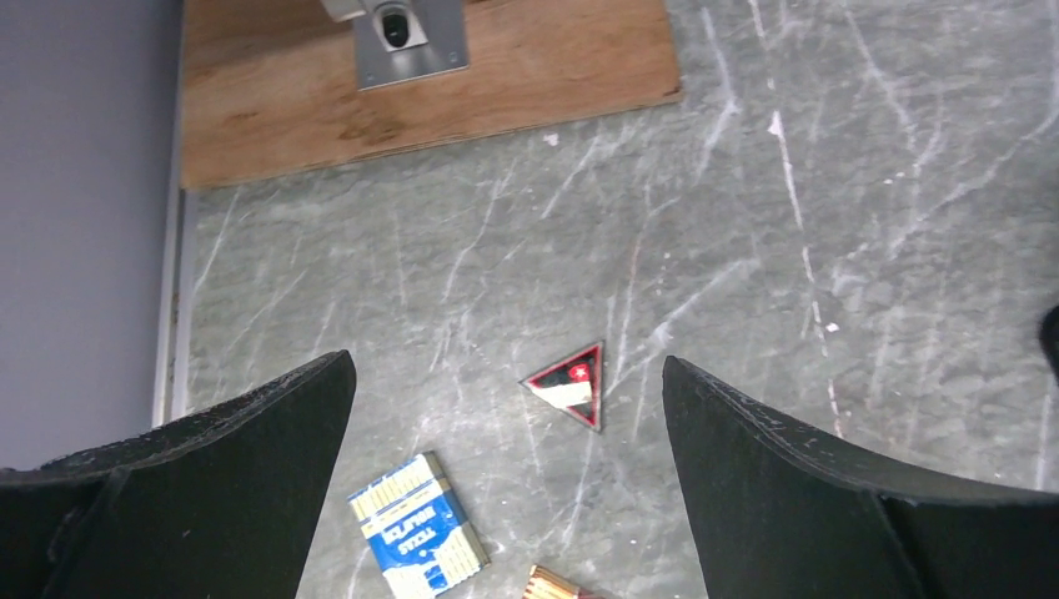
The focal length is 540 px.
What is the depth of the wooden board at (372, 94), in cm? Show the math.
Physical size ≈ 44.7 cm
Opposite edges: (182, 94), (681, 94)
Size in pixels = 681 - 182 = 499 px
Distance = focal length * physical size / size in pixels = 540 * 44.7 / 499 = 48.4 cm
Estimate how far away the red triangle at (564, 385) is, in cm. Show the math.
Physical size ≈ 5.9 cm
Opposite edges: (521, 384), (601, 386)
Size in pixels = sqrt((601 - 521)^2 + (386 - 384)^2) = 80 px
Distance = focal length * physical size / size in pixels = 540 * 5.9 / 80 = 39.8 cm
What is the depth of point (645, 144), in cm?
43.5
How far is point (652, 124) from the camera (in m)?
0.438
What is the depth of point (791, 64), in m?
0.432
